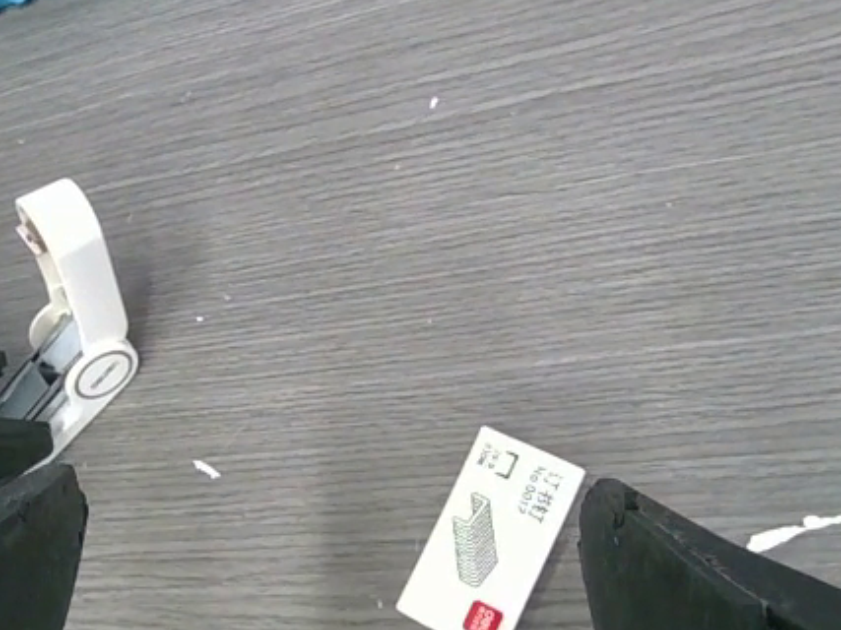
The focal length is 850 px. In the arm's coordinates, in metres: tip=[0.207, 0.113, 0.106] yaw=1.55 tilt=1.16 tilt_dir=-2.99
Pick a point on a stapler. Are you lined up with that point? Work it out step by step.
Stapler: pixel (79, 367)
Where the gripper would land if lowered straight down: (445, 537)
Error right in the picture ~ -0.113 m
Error up in the picture ~ 0.055 m
Picture right, in the arm's axes = (cos(yaw), sin(yaw)) = (cos(1.55), sin(1.55)) = (0.021, 1.000)
Picture up, in the arm's axes = (-sin(yaw), cos(yaw)) = (-1.000, 0.021)
Move = error right * picture right + error up * picture up = -0.113 * (0.021, 1.000) + 0.055 * (-1.000, 0.021) = (-0.057, -0.112) m
Target = tip + move = (0.207, 0.113) + (-0.057, -0.112) = (0.150, 0.001) m
Distance to move = sqrt((-0.057)**2 + (-0.112)**2) = 0.126 m
Lined up (within 0.02 m)? 0.126 >= 0.02, so no
